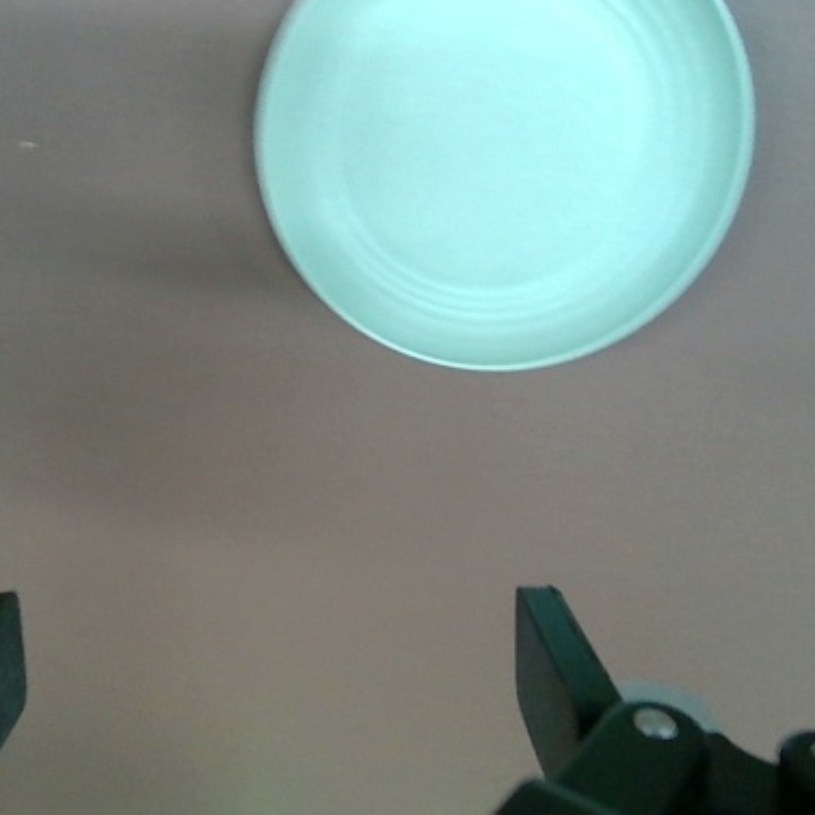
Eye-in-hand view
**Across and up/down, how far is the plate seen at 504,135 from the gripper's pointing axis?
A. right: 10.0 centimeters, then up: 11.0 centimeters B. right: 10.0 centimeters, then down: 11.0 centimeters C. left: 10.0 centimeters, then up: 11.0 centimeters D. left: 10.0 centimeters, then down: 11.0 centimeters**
A. right: 10.0 centimeters, then up: 11.0 centimeters

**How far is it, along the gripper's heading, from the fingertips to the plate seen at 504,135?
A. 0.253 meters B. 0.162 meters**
A. 0.253 meters

